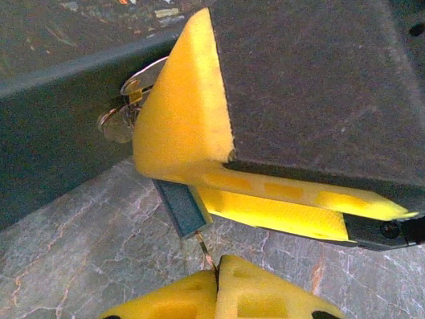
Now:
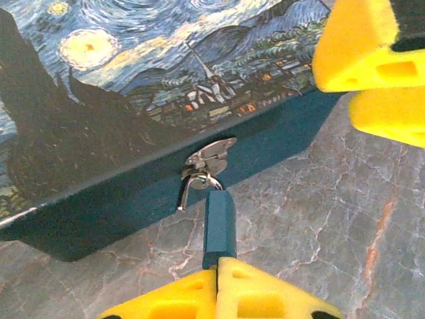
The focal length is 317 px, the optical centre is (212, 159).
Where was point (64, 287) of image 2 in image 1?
out of view
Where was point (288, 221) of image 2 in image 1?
hidden
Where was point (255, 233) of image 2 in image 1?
out of view
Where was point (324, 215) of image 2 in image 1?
hidden
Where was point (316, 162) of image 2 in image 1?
hidden
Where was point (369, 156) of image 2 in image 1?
hidden
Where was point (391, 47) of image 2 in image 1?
moved
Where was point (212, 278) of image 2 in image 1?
on the gripper
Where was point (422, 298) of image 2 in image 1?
out of view
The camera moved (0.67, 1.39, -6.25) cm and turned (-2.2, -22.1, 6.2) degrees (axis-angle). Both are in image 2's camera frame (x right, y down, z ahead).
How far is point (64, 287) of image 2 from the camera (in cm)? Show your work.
Same point in image 1: out of view, so can't triangulate
Depth by eye: about 15.8 cm
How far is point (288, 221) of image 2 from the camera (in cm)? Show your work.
Same point in image 1: hidden, so can't triangulate
Depth by eye: about 18.0 cm
